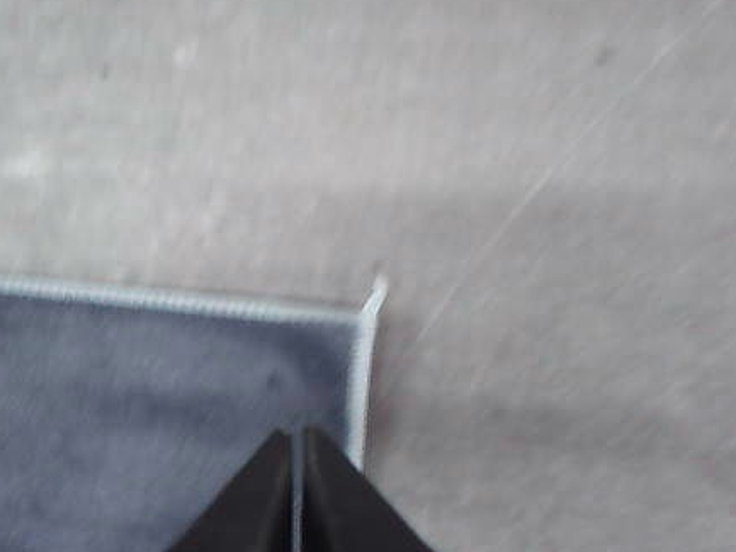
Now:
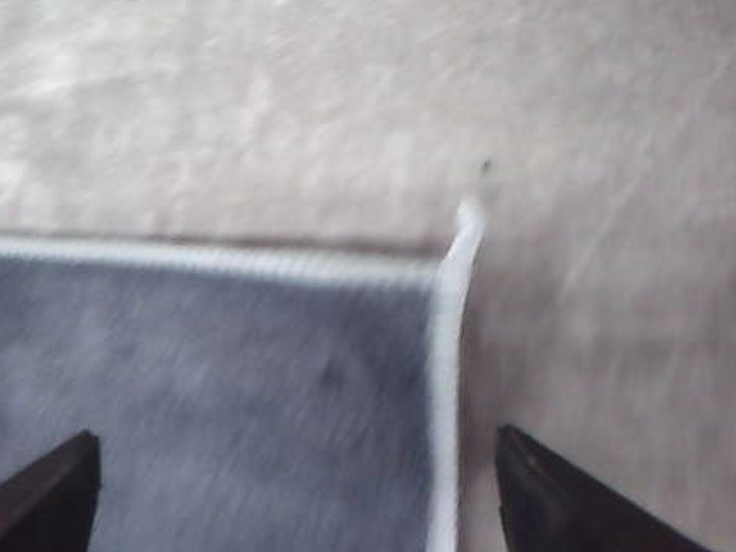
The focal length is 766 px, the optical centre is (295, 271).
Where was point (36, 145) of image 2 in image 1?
[8, 210]
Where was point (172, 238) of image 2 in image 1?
[144, 285]
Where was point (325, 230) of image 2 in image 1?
[270, 289]
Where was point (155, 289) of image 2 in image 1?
[129, 320]
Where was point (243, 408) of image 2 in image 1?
[205, 401]
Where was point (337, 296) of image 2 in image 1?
[278, 330]
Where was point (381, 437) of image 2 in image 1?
[308, 416]
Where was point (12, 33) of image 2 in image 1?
out of view
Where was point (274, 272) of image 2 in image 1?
[231, 313]
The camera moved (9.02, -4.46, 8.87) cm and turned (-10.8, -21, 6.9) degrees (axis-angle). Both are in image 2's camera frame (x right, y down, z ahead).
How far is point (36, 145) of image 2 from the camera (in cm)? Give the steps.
In image 1: (8, 210)
Lens distortion: small
Corrected for the turn = (8, 210) rotated by (10.8, 21, -6.9) degrees = (284, 86)
Shift in x = 284 - 36 = 248 px
Pixels from centre = 284 - 295 = -11 px
Depth = (focal length · move right - pixels from centre · move ahead) / shift = (766 · 9.02 - (-11) · 8.87) / 248 = (6909.32 - (-97.57)) / 248 = 7006.89 / 248 = 28.3 cm
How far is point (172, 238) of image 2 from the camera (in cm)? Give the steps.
In image 1: (144, 285)
Lens distortion: small
Corrected for the turn = (144, 285) rotated by (10.8, 21, -6.9) degrees = (422, 139)
Shift in x = 422 - 172 = 250 px
Pixels from centre = 422 - 295 = 127 px
Depth = (focal length · move right - pixels from centre · move ahead) / shift = (766 · 9.02 - 127 · 8.87) / 250 = (6909.32 - 1126.49) / 250 = 5782.83 / 250 = 23.1 cm
